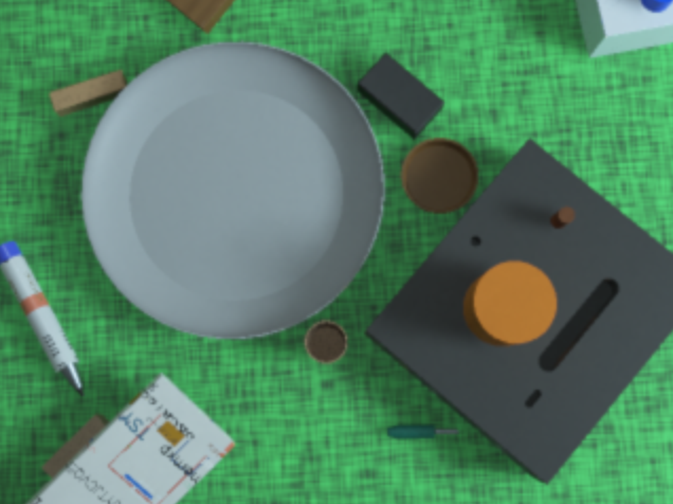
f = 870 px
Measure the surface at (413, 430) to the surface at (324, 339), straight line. Roughly 9.5 centimeters.
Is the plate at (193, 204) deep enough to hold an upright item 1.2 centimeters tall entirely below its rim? Yes.
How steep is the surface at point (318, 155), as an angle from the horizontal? Roughly 0 degrees.
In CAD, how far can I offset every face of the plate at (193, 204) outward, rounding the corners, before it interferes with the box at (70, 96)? Roughly 0.9 centimeters.
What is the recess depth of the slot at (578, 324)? Roughly 1.8 centimeters.
